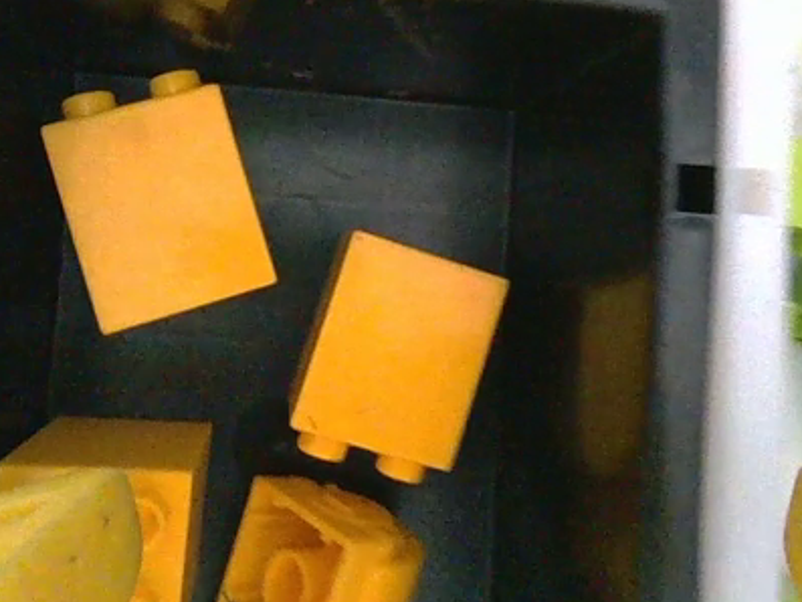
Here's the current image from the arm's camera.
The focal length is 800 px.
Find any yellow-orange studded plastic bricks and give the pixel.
column 158, row 211
